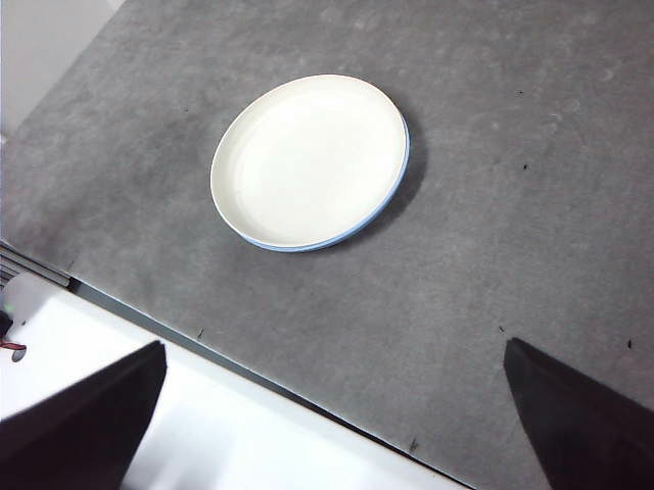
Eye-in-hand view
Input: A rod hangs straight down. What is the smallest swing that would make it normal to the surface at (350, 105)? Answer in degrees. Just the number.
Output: 33
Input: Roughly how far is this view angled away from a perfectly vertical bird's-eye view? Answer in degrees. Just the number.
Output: 35
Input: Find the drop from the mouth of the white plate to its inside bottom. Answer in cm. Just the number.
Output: 2.4
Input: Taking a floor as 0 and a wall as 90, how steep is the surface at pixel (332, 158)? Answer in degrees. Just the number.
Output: 2
